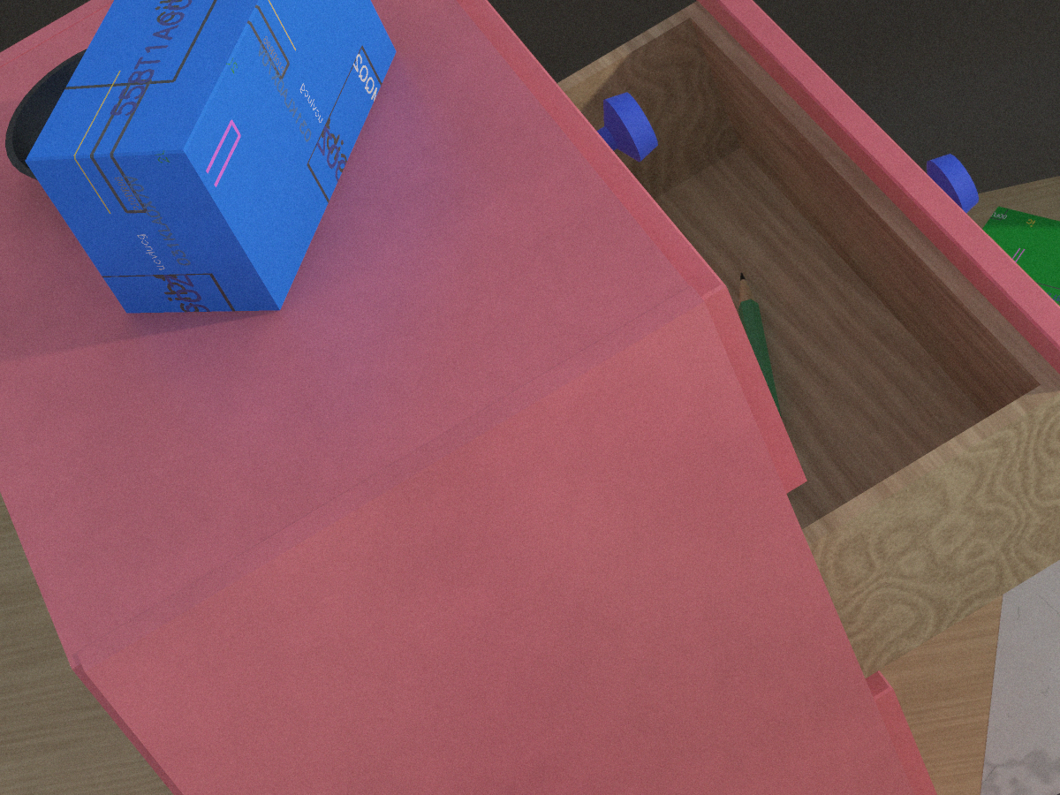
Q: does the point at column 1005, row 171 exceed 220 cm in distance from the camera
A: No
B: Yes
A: A
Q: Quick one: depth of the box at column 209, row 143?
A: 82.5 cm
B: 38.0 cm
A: A
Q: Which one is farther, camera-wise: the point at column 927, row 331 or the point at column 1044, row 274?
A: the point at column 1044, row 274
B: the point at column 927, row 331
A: A
